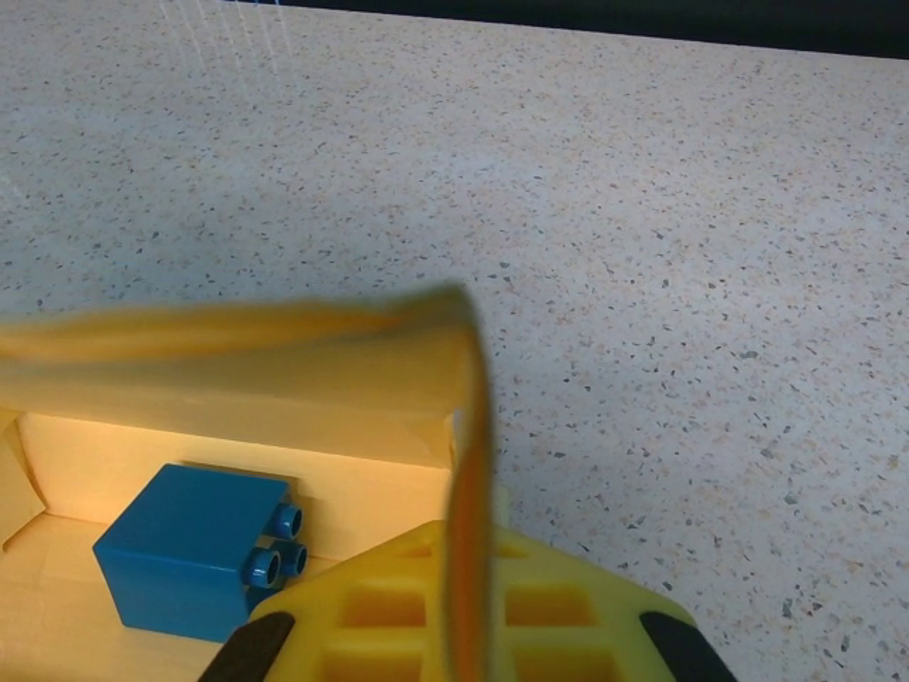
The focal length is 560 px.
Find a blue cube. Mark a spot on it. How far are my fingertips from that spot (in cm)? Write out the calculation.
Where the fingertips would meet: pixel (464, 553), depth ≈ 9.3 cm
Blue cube: pixel (200, 547), depth ≈ 13.6 cm
Forward = object depth - fingertip depth = 13.6 - 9.3 = 4.3 cm
Right of the fingertips ≈ -6.4 cm
Down from the fingertips ≈ 1.5 cm
Total distance = √(forward² + right² + down²) = √(4.3² + (-6.4)² + 1.5²) = 7.9 cm
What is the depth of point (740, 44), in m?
0.40
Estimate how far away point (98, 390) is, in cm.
15.1
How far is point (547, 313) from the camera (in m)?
0.24
